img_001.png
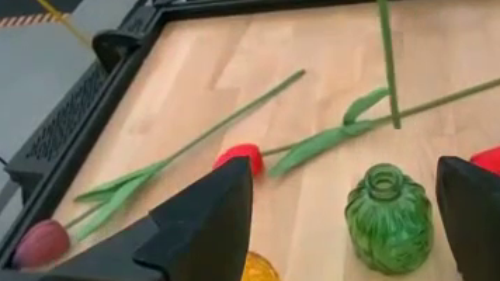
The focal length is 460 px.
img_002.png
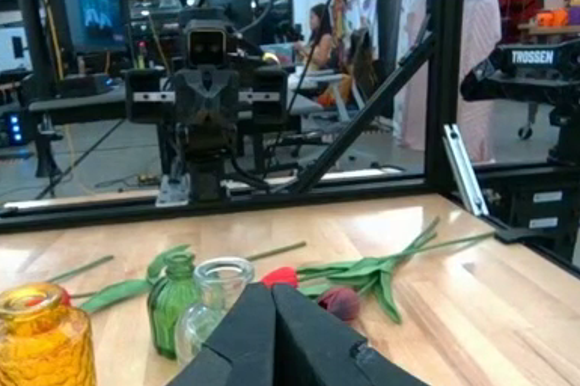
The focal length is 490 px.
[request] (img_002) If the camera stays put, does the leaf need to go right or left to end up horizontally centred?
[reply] right
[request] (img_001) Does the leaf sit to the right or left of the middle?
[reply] right
